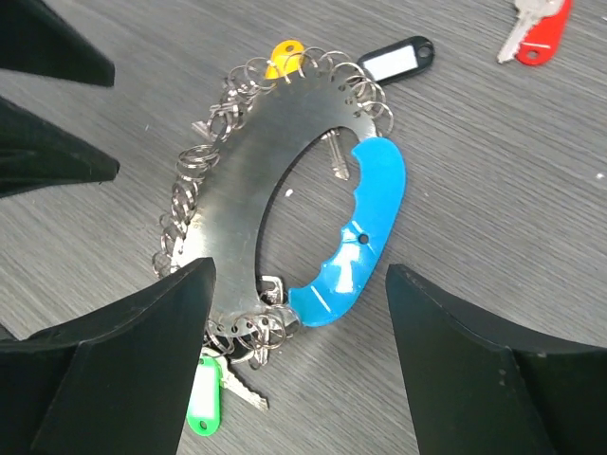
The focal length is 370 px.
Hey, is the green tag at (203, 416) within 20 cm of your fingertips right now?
yes

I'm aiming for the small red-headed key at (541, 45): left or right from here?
right

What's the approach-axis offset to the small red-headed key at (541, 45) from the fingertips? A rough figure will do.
13 cm

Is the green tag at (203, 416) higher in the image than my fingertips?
no

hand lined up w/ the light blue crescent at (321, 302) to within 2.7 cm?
no

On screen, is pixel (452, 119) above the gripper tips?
yes

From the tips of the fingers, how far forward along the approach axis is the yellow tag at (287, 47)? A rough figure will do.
16 cm

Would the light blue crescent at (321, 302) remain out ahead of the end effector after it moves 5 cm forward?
no

